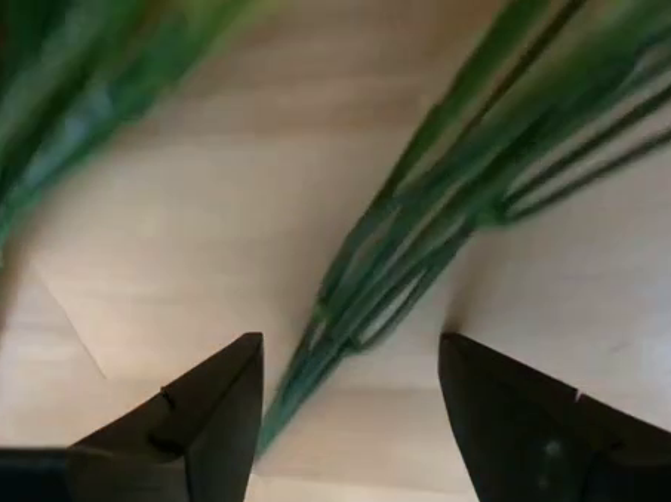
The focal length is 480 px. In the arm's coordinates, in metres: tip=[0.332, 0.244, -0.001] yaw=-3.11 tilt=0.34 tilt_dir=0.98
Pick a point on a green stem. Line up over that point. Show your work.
Green stem: pixel (317, 363)
Going straight down, the gripper lands at: (350, 348)
Error right in the picture: about -0.007 m
Error up in the picture: about -0.006 m
Picture right, in the arm's axes = (cos(yaw), sin(yaw)) = (cos(-3.11), sin(-3.11)) = (-1.000, -0.032)
Picture up, in the arm's axes = (-sin(yaw), cos(yaw)) = (0.032, -1.000)
Move = error right * picture right + error up * picture up = -0.007 * (-1.000, -0.032) + (-0.006) * (0.032, -1.000) = (0.007, 0.006) m
New position = tip + move = (0.332, 0.244) + (0.007, 0.006) = (0.339, 0.250) m
Distance to move = sqrt(0.007^2 + 0.006^2) = 0.009 m
Lined up to begin with (within 0.02 m)? 0.009 < 0.02, so yes
